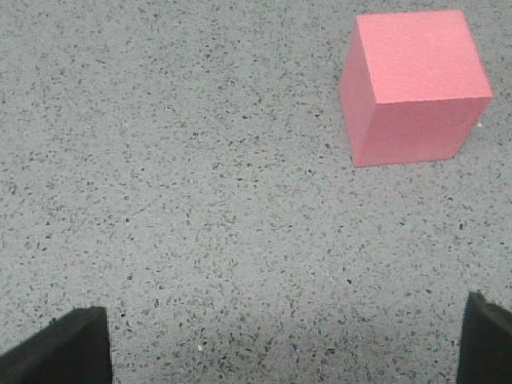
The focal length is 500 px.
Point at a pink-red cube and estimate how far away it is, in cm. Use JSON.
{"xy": [416, 92], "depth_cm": 24.8}
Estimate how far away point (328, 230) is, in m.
0.276
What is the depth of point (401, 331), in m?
0.254
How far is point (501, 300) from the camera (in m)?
0.263
